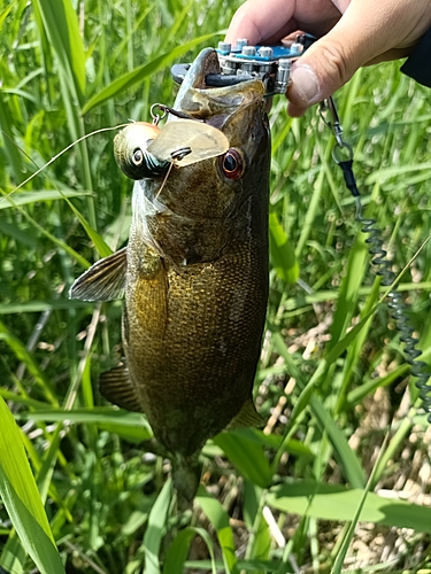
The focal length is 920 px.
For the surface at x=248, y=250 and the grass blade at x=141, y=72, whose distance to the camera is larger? The grass blade at x=141, y=72
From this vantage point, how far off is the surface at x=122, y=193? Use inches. 37.6 inches
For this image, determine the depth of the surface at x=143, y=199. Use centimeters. 69.2 centimeters
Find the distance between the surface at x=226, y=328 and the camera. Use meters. 0.711 meters
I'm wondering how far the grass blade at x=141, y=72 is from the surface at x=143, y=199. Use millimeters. 175 millimeters
